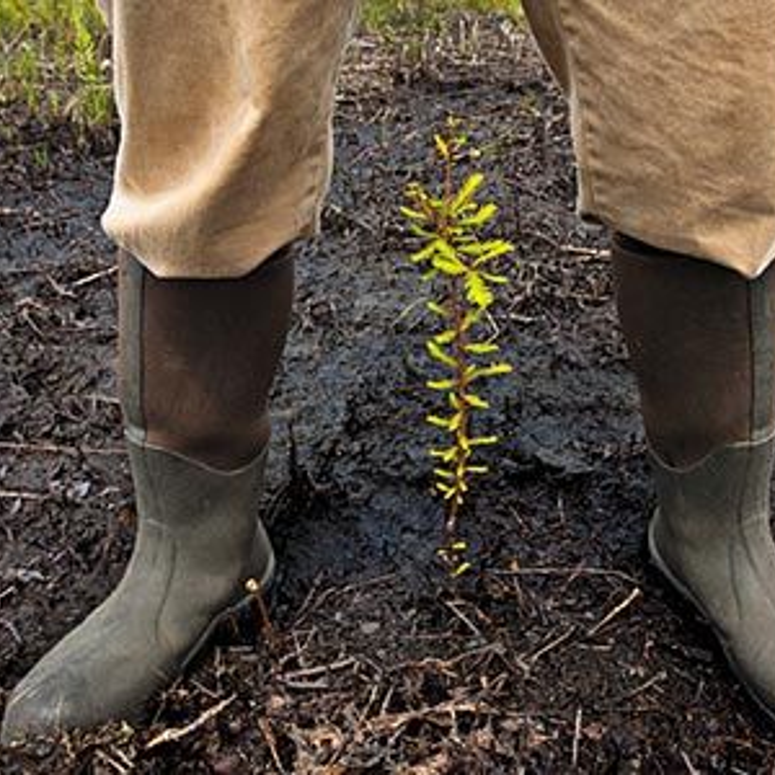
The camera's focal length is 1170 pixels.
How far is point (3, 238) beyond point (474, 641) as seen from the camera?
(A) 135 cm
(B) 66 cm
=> (B)
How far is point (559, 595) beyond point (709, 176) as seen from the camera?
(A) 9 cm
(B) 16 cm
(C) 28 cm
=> (C)
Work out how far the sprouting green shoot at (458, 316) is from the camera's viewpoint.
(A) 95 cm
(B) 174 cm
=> (A)
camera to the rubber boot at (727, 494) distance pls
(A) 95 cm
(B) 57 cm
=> (A)
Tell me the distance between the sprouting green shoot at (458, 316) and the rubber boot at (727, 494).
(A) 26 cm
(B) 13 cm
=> (A)
